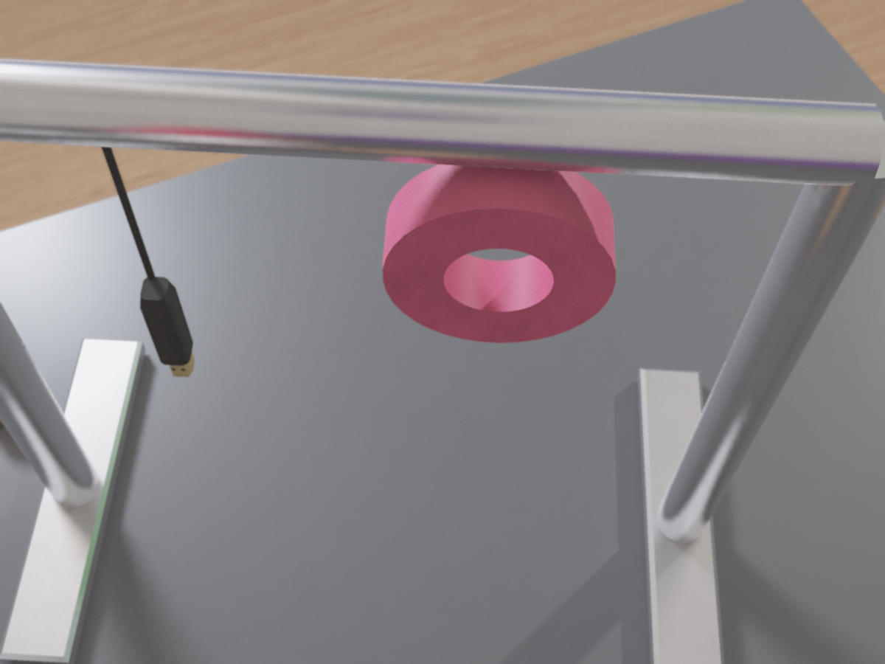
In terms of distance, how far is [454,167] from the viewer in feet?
1.020

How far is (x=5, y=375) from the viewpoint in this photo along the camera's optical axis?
0.413m

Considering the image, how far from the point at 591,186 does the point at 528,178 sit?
22 mm

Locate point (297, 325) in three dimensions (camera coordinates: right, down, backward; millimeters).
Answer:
(-75, -3, -578)

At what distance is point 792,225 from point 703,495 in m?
0.168

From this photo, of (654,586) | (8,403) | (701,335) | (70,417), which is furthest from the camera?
(701,335)

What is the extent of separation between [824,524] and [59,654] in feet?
1.137

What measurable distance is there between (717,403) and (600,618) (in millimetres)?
137

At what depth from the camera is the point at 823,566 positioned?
0.514 m

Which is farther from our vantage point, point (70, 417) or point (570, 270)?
point (70, 417)

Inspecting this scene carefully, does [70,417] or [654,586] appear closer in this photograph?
[654,586]

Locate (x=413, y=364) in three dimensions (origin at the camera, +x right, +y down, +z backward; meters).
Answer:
(-0.015, 0.016, -0.568)

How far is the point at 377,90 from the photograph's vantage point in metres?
0.292

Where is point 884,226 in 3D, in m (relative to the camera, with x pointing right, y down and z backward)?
(0.244, -0.058, -0.620)

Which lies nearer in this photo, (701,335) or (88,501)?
(88,501)

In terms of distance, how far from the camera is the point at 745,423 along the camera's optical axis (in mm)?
410

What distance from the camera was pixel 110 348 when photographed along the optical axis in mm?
555

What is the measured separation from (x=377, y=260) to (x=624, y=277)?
0.132 m

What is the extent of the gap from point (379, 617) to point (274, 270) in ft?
0.647

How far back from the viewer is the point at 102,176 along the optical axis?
5.370 feet

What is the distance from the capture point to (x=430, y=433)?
0.547 meters

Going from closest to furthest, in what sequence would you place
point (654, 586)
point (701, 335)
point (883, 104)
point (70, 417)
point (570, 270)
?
1. point (570, 270)
2. point (654, 586)
3. point (70, 417)
4. point (701, 335)
5. point (883, 104)

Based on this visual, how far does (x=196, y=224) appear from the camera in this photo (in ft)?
2.008
